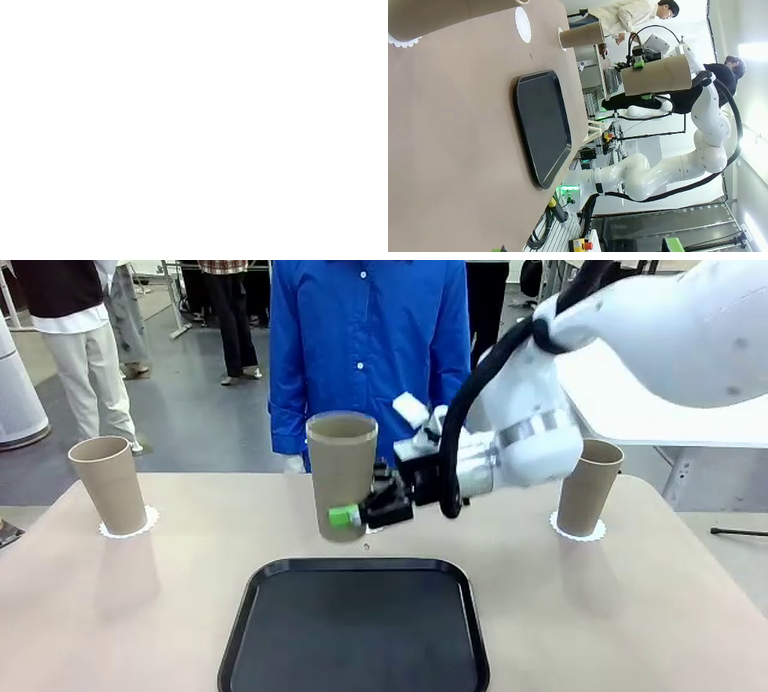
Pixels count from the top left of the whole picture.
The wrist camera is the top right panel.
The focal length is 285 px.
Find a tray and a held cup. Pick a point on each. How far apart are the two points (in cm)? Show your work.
Tray: pixel (541, 124), depth: about 74.2 cm
Held cup: pixel (659, 76), depth: about 63.8 cm
Difference across the image: about 30.8 cm
Depth difference = 74.2 - 63.8 = 10.4 cm
Total distance = sqrt(difference across the image^2 + depth difference^2) = sqrt(30.8^2 + 10.4^2) = 32.5 cm
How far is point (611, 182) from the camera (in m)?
1.121
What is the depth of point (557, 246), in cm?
109.6
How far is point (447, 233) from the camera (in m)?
0.307
